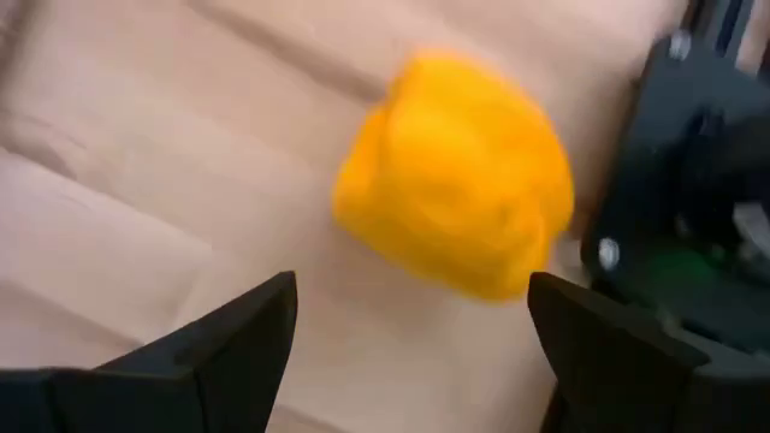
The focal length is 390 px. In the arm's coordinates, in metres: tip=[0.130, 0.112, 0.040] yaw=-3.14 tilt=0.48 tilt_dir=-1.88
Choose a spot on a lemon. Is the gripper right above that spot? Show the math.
Lemon: pixel (455, 225)
Spot straight below the gripper: (385, 273)
Offset right in the picture ~ 0.009 m
Offset up in the picture ~ 0.016 m
Picture right, in the arm's axes = (cos(yaw), sin(yaw)) = (cos(-3.14), sin(-3.14)) = (-1.000, -0.002)
Picture up, in the arm's axes = (-sin(yaw), cos(yaw)) = (0.002, -1.000)
Move = offset right * picture right + offset up * picture up = 0.009 * (-1.000, -0.002) + 0.016 * (0.002, -1.000) = (-0.009, -0.016) m
New position = tip + move = (0.130, 0.112) + (-0.009, -0.016) = (0.121, 0.096) m
Distance to move = sqrt((-0.009)**2 + (-0.016)**2) = 0.018 m
Lined up (within 0.02 m)? 0.018 < 0.02, so yes
